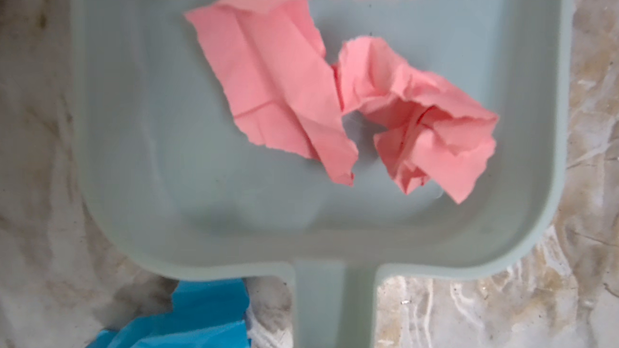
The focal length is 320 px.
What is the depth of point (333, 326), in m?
0.08
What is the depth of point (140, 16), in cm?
9.6
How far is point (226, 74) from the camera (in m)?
0.10
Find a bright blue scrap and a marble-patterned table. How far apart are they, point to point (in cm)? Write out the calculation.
Bright blue scrap: pixel (177, 339), depth ≈ 11.6 cm
Marble-patterned table: pixel (617, 158), depth ≈ 11.6 cm
Offset across the image ≈ 17.0 cm
Depth offset = 11.6 − 11.6 = 0.0 cm
Straight-line distance = √(offset across the image² + depth offset²) = √(17.0² + 0.0²) = 17.0 cm
